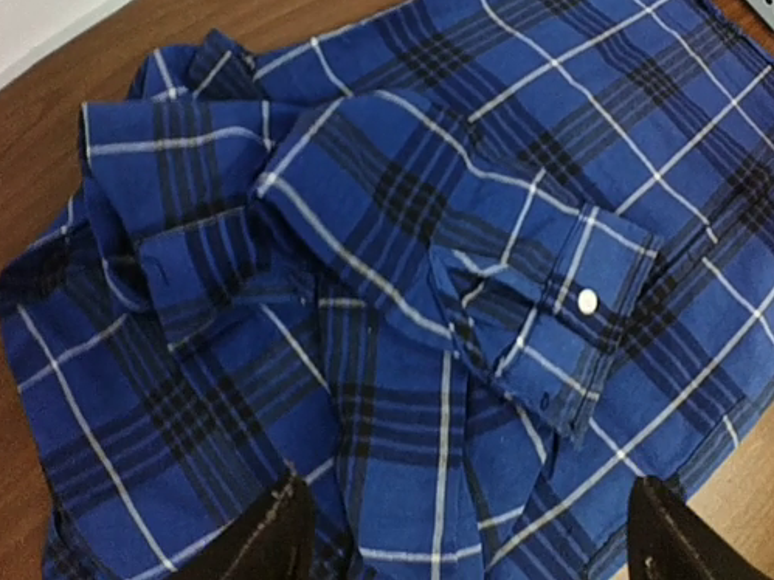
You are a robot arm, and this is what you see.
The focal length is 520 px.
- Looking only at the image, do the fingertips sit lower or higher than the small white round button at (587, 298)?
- Lower
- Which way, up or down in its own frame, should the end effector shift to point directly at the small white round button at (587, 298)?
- Down
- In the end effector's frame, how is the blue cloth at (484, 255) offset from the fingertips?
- 8 mm right; 37 mm down; 185 mm forward
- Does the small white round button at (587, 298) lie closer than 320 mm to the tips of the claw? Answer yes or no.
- Yes
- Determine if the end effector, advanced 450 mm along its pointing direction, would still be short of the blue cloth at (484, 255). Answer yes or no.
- No
